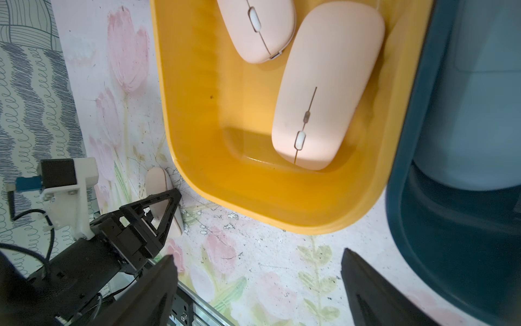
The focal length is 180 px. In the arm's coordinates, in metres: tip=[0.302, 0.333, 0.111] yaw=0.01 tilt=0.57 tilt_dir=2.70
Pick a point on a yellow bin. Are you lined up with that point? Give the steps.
Yellow bin: pixel (219, 93)
Spot straight below the gripper: (282, 231)
Gap right in the image ≈ -0.095 m
Gap up in the image ≈ 0.091 m
Image right, in the arm's axes = (cos(yaw), sin(yaw)) = (cos(0.01), sin(0.01)) = (1.000, 0.010)
Image up, in the arm's axes = (-sin(yaw), cos(yaw)) = (-0.010, 1.000)
Move = gap right · image right + gap up · image up = -0.095 · (1.000, 0.010) + 0.091 · (-0.010, 1.000) = (-0.096, 0.090) m
Goal = tip + move = (0.302, 0.333) + (-0.096, 0.090) = (0.206, 0.423) m
Distance to move = √((-0.096)² + 0.090²) = 0.132 m
Lined up (within 0.02 m)? 0.132 ≥ 0.02, so no
